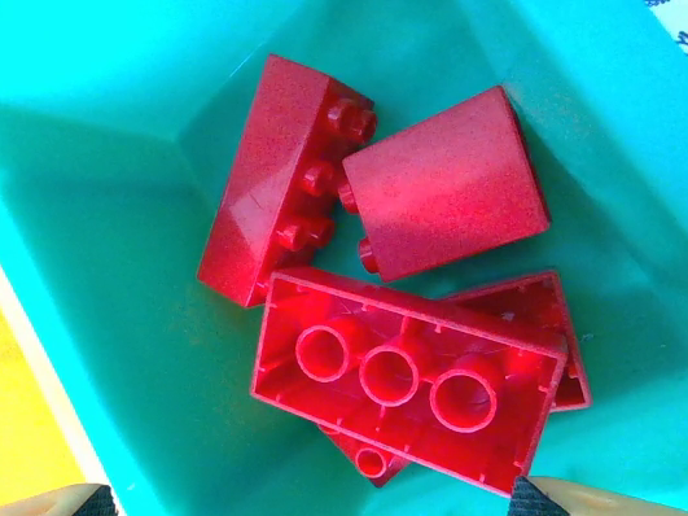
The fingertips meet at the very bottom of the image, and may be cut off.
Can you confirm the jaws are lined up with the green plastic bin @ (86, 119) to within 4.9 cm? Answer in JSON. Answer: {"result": false}
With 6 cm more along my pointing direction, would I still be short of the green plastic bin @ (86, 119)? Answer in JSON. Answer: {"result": true}
